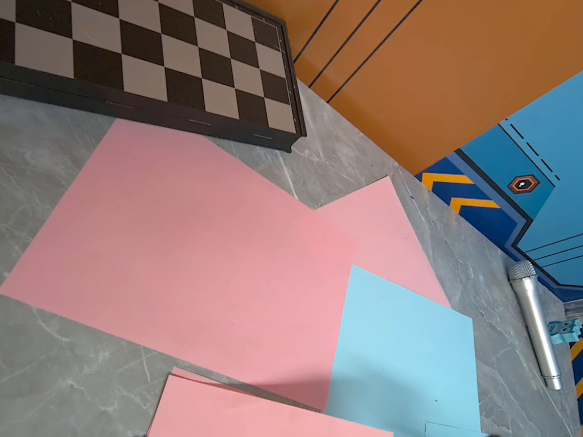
Input: Suppose a robot must pull the metal cylinder near (523, 280), not push it, so it lines up with the image centre. Which side of the metal cylinder near (523, 280) should the gripper hold, right or left?
Output: Left.
Input: If this photo were flipped left-to-right, on which side would the black-and-grey checkered board near (105, 22) appear, left or right?
Output: Right.
